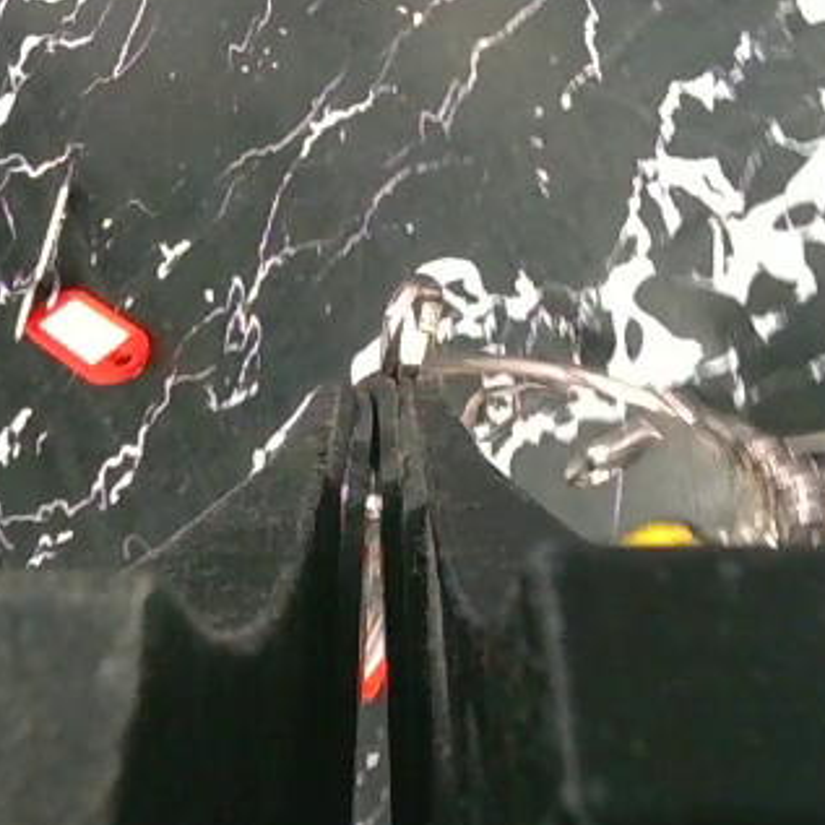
0.37 in: is the red tag at pixel (79,331) wider than that?
A. No B. Yes
Answer: B
Please tell me the depth of the red tag at pixel (79,331) as seen from the camera.
A. 12.4 in B. 25.5 in
Answer: A
